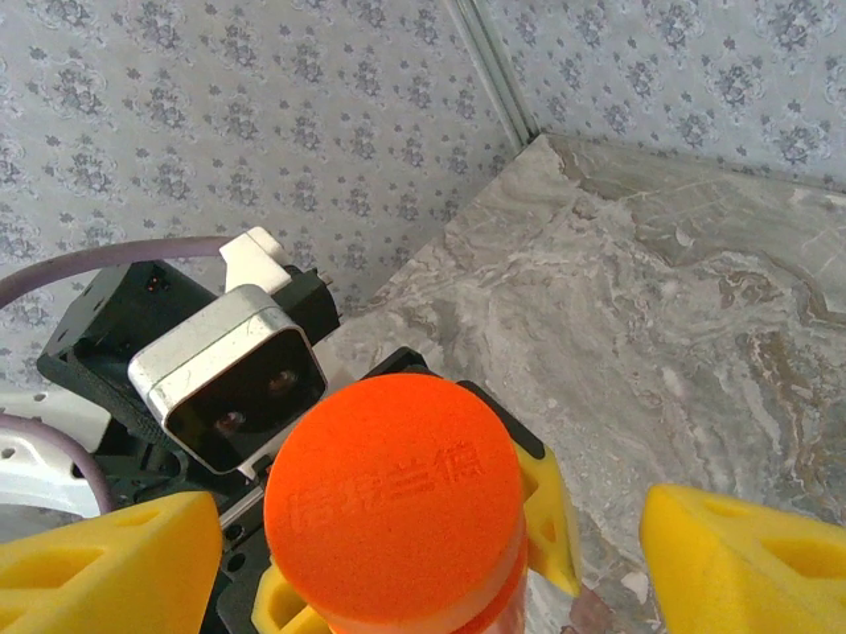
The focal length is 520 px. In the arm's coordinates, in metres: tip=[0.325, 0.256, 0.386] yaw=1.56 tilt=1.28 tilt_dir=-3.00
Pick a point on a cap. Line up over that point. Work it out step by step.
Cap: pixel (390, 495)
Going straight down, the gripper lands at: (430, 512)
Error right in the picture ≈ -0.004 m
Error up in the picture ≈ 0.001 m
Picture right, in the arm's axes = (cos(yaw), sin(yaw)) = (cos(1.56), sin(1.56)) = (0.011, 1.000)
Picture up, in the arm's axes = (-sin(yaw), cos(yaw)) = (-1.000, 0.011)
Move = error right × picture right + error up × picture up = -0.004 × (0.011, 1.000) + 0.001 × (-1.000, 0.011) = (-0.001, -0.004) m
Goal = tip + move = (0.325, 0.256) + (-0.001, -0.004) = (0.324, 0.252) m
Length of the move = √((-0.001)² + (-0.004)²) = 0.004 m
Lined up already (within 0.02 m)? 0.004 < 0.02, so yes
